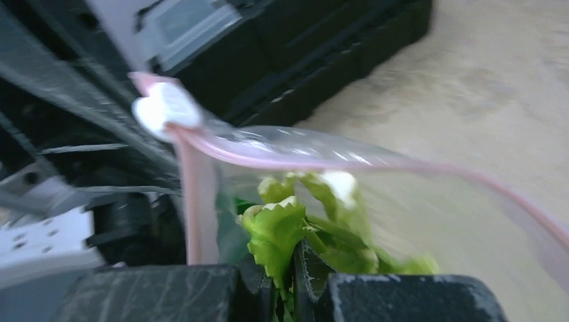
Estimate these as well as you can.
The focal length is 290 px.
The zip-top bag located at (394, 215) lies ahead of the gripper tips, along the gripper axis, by 14 cm.
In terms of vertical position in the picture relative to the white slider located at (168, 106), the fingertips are further down.
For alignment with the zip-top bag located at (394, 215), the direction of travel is right.
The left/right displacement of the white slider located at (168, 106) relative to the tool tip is 3 cm to the left.
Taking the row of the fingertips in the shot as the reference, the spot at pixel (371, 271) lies below it.
